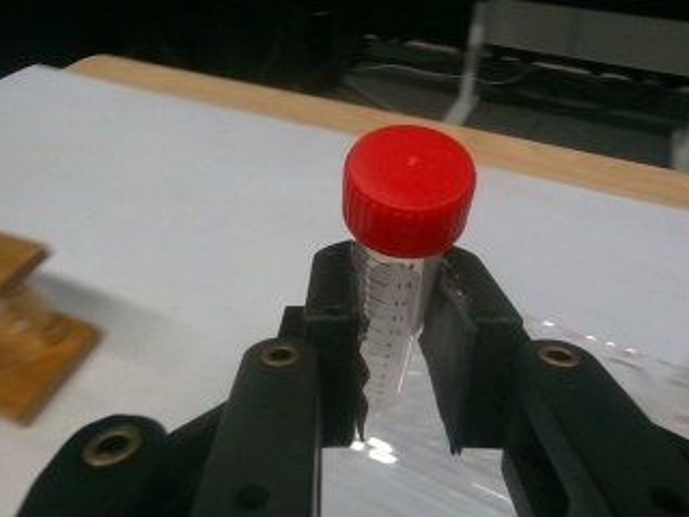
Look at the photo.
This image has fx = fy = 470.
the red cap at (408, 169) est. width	1.8 cm
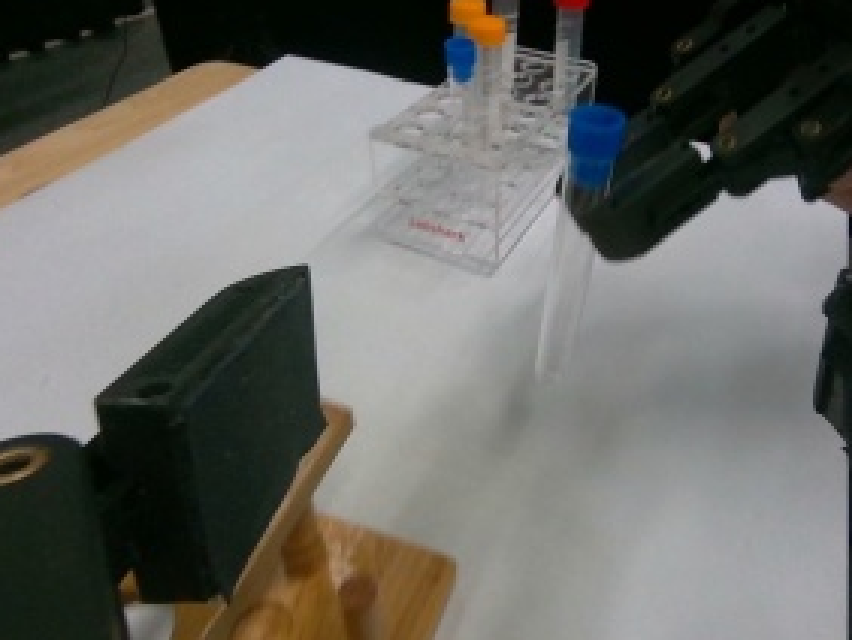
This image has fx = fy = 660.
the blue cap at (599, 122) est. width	1.4 cm
